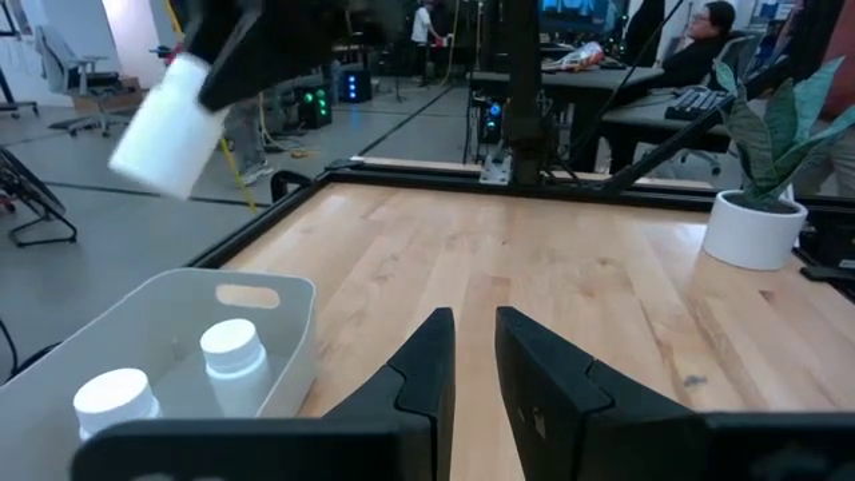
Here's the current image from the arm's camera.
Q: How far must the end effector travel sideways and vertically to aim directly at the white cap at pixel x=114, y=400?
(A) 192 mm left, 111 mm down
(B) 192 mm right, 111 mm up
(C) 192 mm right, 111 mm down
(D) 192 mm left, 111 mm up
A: A
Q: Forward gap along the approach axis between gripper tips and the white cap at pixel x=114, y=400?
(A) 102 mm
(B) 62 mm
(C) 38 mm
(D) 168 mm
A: A
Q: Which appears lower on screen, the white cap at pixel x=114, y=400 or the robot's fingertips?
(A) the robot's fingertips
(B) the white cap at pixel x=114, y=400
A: B
